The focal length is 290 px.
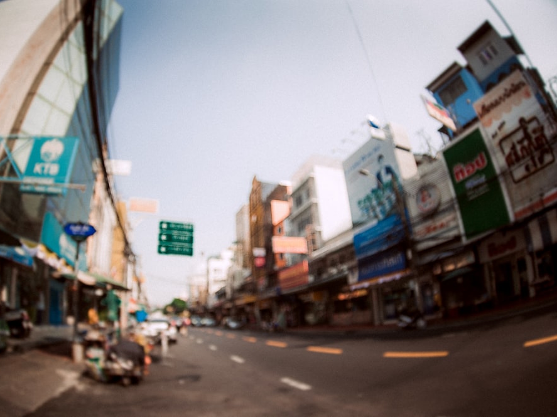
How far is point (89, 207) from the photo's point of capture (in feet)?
55.6

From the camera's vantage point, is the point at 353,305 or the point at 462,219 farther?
the point at 353,305

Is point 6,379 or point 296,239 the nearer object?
point 6,379

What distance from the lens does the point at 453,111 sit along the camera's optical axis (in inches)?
117

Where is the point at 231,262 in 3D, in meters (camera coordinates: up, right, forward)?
(-13.93, -12.28, 73.04)

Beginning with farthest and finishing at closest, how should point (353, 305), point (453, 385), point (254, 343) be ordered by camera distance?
point (353, 305), point (254, 343), point (453, 385)

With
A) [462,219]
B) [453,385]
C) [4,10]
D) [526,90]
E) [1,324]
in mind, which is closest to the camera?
[4,10]

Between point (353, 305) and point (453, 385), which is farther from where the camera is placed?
point (353, 305)

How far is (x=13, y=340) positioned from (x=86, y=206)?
395 inches

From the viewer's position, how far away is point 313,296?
27974 mm

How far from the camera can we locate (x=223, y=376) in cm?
690

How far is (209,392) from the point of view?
5.30m

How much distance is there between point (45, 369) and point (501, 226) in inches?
585

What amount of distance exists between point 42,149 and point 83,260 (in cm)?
1077

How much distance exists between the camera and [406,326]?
13.5 meters

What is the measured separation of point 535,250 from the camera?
35.6 feet

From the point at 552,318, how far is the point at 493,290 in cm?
940

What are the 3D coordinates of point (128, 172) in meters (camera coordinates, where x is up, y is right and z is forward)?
(1.09, -4.52, 8.37)

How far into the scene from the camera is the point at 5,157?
12.2 ft

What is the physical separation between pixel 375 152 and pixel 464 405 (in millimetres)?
3319

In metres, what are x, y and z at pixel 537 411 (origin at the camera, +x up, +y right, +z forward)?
(-1.80, 2.28, 2.64)

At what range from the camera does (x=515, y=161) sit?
21.1 ft

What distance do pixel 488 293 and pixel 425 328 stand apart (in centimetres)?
392
